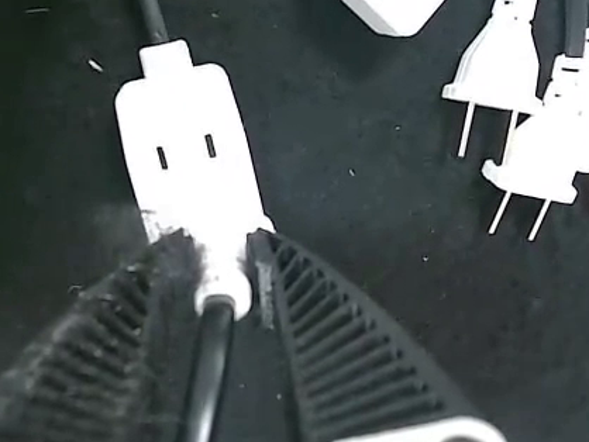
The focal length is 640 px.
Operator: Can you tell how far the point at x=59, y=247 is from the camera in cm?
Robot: 17.0 cm.
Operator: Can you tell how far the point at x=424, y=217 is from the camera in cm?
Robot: 18.6 cm.
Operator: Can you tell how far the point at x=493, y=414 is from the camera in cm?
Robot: 21.0 cm.
